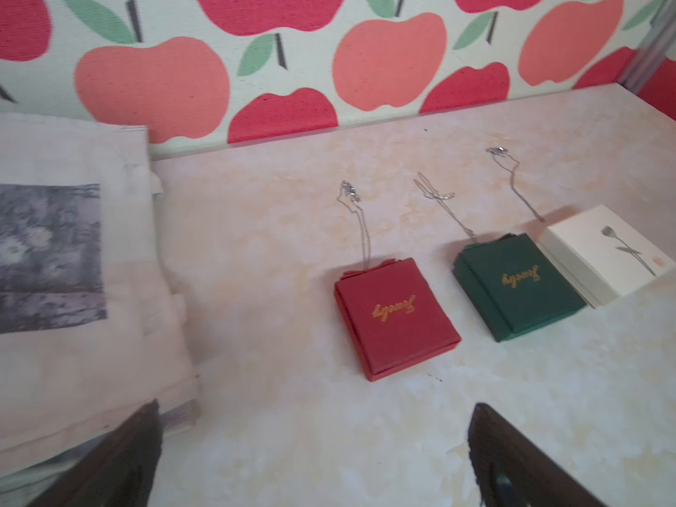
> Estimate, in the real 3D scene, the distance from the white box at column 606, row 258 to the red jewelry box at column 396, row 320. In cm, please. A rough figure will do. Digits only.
23
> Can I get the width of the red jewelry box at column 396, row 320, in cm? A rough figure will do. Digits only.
9
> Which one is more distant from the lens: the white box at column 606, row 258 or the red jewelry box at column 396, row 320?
white box
